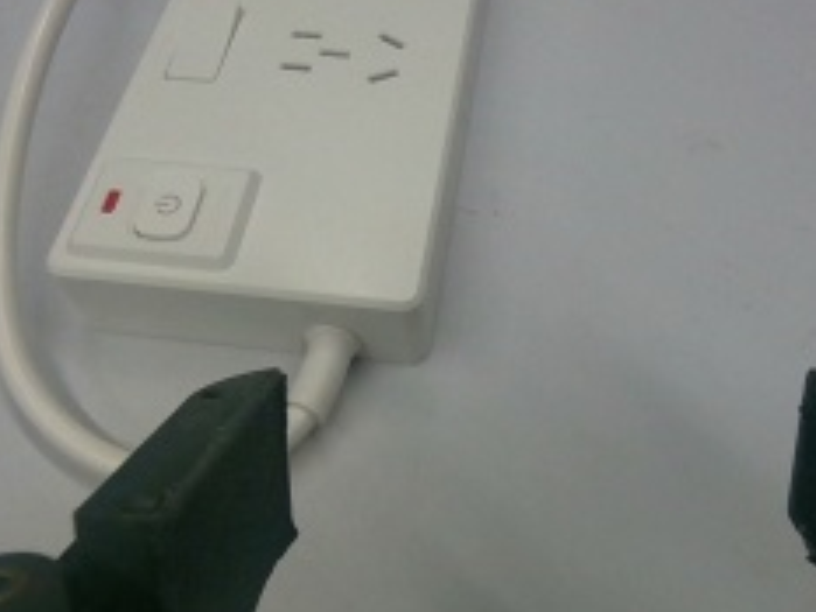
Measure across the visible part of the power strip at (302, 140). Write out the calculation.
Actual span ≈ 8.6 cm
Edges: (118, 112), (457, 165)
Apparent span = √((457 - 118)² + (165 - 112)²) = 343 px
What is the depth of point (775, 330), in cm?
19.0
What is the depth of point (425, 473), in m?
0.17
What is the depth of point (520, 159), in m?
0.22
